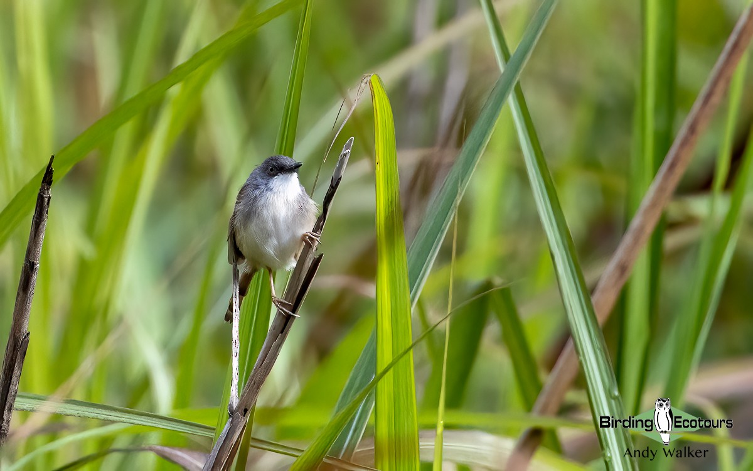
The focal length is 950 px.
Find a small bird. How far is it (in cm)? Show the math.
Pixel: (270, 225)
Edges: (229, 321), (285, 157)
Span in pixels = √((285 − 229)² + (321 − 157)²) = 173 px
Actual span ≈ 5.3 cm
Distance = focal length × actual span ÷ span in pixels = 950 × 5.3 ÷ 173 = 29.1 cm
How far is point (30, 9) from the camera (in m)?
0.356
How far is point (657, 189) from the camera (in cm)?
28.3
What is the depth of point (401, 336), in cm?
23.3
